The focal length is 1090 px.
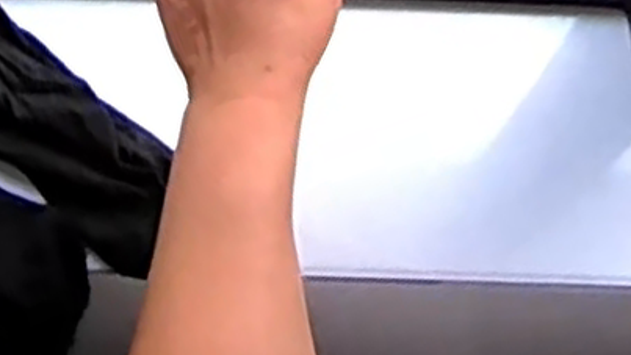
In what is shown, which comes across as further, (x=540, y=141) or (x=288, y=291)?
(x=540, y=141)

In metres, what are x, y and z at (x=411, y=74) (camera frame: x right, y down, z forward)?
(0.055, -0.061, 0.656)

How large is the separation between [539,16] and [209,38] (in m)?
0.26

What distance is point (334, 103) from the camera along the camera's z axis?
639 mm

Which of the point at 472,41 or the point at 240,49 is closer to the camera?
the point at 240,49

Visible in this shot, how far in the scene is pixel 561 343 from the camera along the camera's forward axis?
3.049 ft

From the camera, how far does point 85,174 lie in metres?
0.59

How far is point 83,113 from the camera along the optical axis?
0.59 m

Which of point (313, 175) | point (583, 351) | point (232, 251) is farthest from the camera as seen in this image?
point (583, 351)

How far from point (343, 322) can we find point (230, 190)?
46.4 centimetres

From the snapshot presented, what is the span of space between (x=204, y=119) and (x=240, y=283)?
79 mm

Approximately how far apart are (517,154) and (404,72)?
79 millimetres

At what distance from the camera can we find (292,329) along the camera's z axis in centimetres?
45.2

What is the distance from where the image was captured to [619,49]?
67.1cm

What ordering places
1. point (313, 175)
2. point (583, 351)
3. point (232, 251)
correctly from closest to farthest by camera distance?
point (232, 251)
point (313, 175)
point (583, 351)

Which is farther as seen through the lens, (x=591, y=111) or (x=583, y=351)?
(x=583, y=351)

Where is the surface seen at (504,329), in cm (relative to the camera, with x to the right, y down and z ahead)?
(15.1, 12.3, 92.9)

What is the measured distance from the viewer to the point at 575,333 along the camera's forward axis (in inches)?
36.63

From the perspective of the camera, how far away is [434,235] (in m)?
0.63

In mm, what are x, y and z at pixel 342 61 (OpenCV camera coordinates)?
(15, -68, 645)

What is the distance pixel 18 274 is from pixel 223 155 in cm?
14.9

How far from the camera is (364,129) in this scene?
0.64m

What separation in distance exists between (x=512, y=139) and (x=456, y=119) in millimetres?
34
